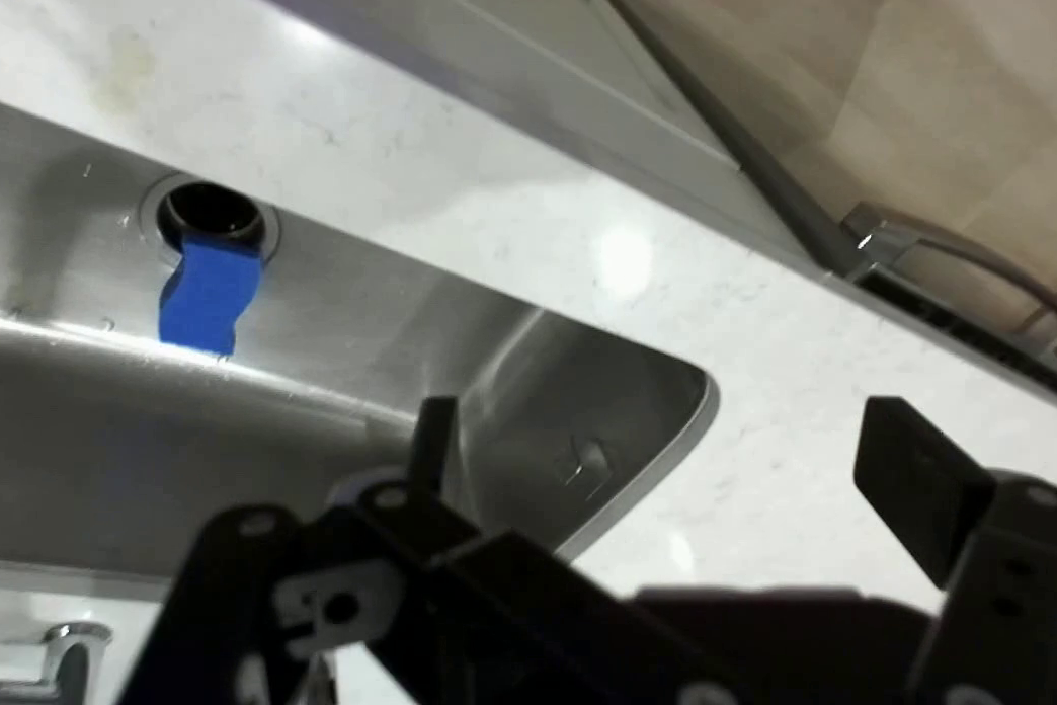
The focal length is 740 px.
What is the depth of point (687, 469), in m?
0.66
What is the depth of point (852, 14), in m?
1.52
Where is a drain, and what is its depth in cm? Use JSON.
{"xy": [189, 207], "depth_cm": 63.9}
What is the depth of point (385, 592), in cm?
11.6
